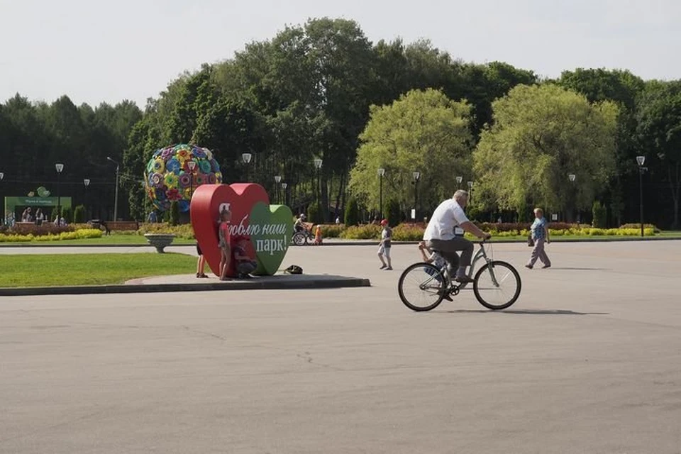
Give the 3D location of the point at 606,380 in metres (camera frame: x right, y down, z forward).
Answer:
(2.25, 1.30, 9.07)

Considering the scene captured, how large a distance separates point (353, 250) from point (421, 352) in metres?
31.7

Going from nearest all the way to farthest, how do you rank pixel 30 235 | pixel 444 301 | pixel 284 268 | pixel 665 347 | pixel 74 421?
pixel 74 421 < pixel 665 347 < pixel 444 301 < pixel 284 268 < pixel 30 235

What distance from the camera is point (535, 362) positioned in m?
10.2

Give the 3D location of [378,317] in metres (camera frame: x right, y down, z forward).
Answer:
(0.53, 1.27, 14.96)

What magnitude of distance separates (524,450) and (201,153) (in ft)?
222

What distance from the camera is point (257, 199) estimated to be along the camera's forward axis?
23.3 metres

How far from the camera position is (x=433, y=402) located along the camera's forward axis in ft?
26.5

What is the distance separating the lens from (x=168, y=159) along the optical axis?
73.0 metres

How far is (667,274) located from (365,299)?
9.88m

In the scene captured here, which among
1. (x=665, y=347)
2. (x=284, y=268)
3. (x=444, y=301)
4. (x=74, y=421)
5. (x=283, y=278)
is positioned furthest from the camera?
(x=284, y=268)

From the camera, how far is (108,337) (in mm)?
12555

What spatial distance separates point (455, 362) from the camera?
10164 mm

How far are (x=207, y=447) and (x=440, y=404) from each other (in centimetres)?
211

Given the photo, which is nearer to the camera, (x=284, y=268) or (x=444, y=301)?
(x=444, y=301)

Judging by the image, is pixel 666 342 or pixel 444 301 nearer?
pixel 666 342

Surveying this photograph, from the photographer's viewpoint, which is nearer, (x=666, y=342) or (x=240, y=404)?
(x=240, y=404)

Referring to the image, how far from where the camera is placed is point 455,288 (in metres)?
15.7

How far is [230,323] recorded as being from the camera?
46.7ft

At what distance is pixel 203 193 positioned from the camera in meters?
22.7

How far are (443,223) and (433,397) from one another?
24.9ft

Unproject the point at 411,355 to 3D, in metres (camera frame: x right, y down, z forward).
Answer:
(0.71, 1.29, 10.71)

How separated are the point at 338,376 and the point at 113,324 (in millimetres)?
5590
